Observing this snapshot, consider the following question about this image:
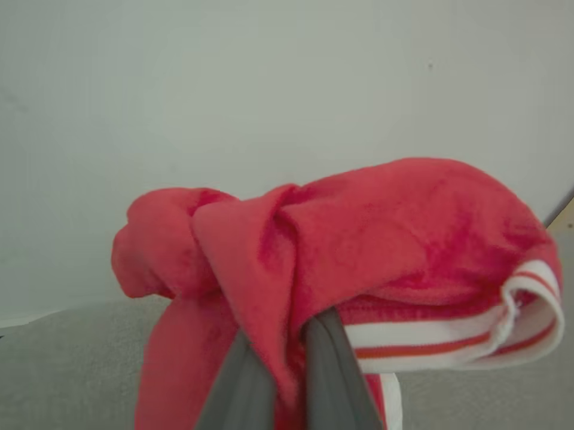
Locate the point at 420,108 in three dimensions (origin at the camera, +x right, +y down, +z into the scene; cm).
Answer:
(19.7, -15.8, 43.4)

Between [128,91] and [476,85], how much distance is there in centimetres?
47.5

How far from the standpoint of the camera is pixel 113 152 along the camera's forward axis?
355 mm

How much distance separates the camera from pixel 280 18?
322 mm

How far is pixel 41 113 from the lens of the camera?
31.1 centimetres

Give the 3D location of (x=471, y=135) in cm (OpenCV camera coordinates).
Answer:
(31.4, -13.7, 49.1)

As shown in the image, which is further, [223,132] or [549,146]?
[549,146]

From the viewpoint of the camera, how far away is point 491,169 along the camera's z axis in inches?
21.95

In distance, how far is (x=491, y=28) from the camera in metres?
0.39

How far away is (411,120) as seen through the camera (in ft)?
1.45

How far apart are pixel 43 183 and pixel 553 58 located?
754 mm

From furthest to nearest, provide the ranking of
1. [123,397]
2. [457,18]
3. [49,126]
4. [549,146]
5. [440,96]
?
[549,146] → [440,96] → [457,18] → [49,126] → [123,397]

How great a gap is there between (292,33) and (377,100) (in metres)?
0.15

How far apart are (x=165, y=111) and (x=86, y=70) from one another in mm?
82

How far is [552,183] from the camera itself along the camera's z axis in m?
0.65

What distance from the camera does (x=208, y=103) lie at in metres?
0.35

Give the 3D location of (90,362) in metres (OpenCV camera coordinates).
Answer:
(-0.133, 0.099, 0.188)

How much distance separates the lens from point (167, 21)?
0.30 meters

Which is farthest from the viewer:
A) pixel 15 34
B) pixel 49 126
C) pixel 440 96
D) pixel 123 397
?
pixel 440 96

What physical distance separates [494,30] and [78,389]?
593 millimetres

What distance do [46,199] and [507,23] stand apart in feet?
2.13

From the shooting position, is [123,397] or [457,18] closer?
[123,397]
